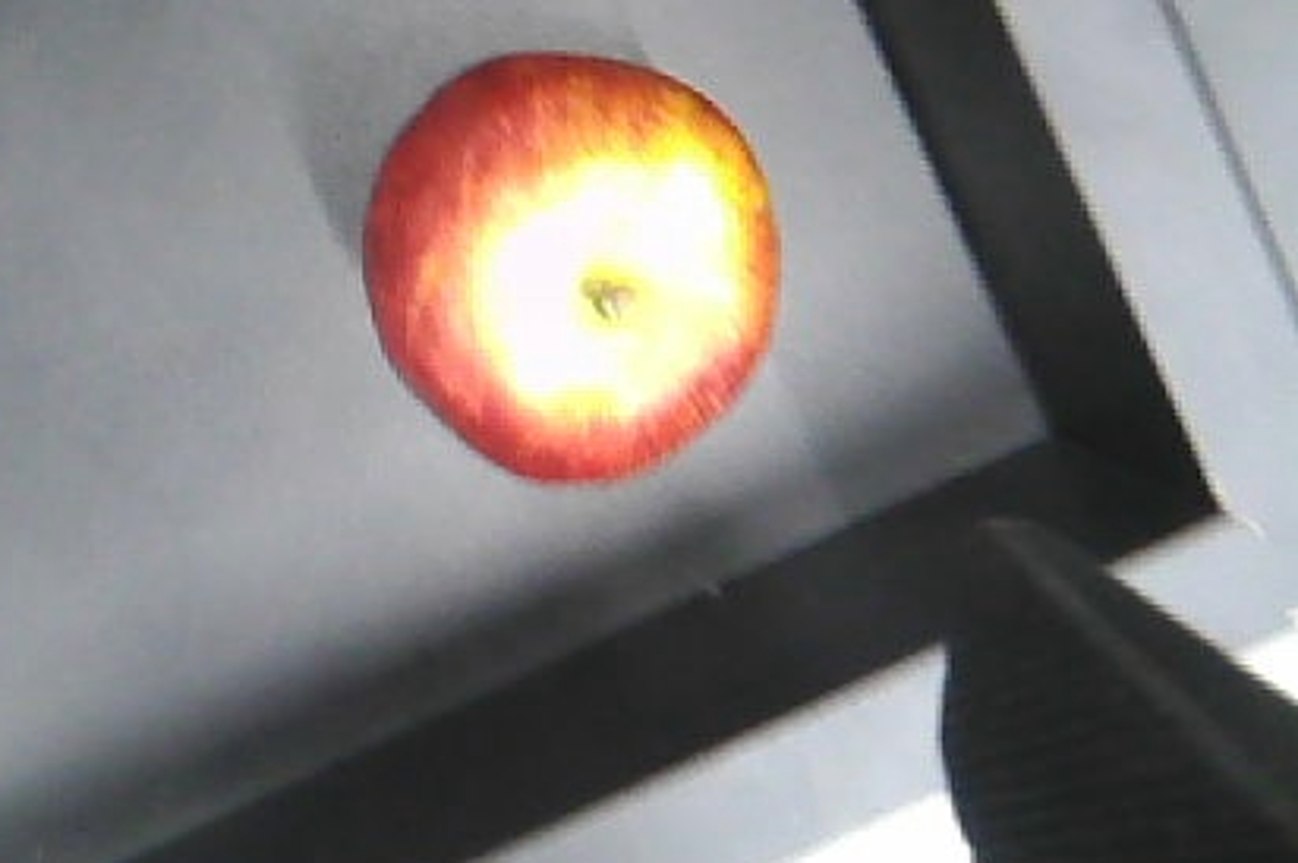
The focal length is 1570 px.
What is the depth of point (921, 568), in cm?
28.6
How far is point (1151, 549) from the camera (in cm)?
25.5
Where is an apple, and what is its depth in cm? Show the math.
Position in the image: (568, 240)
Opposite edges: (570, 55), (570, 480)
Size in pixels = 480 - 55 = 425 px
True size ≈ 6.9 cm
Distance from the camera = focal length × true size / size in pixels = 1570 × 6.9 / 425 = 25.5 cm
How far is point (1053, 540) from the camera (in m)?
0.117
